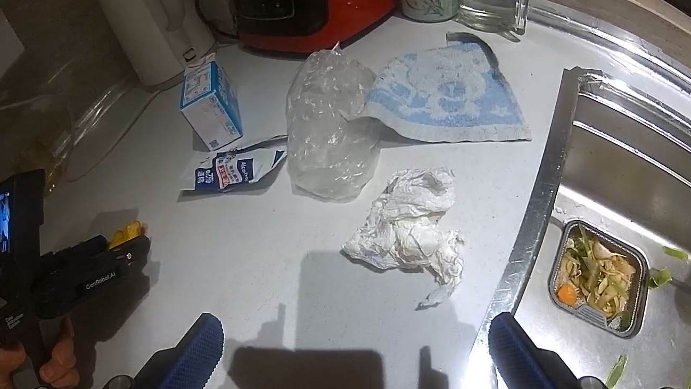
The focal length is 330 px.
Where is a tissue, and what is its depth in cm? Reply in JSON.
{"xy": [401, 235], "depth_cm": 20.2}
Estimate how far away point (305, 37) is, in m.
0.345
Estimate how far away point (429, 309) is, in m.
0.198
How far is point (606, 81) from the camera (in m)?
0.281
